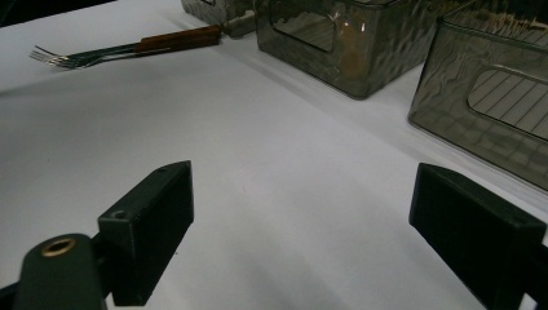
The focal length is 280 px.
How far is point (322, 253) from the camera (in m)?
0.150
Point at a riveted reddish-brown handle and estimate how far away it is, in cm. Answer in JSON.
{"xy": [202, 36], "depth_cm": 33.4}
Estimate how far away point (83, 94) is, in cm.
28.0
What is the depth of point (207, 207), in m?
0.176
